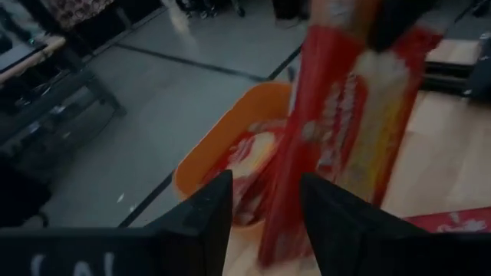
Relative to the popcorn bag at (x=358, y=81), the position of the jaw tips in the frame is lower.
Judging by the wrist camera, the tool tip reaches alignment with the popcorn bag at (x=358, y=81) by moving up.
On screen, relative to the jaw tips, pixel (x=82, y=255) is lower.
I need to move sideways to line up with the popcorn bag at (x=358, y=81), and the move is 5.3cm to the right.
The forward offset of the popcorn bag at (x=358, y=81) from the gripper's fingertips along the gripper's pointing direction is 4.8cm.
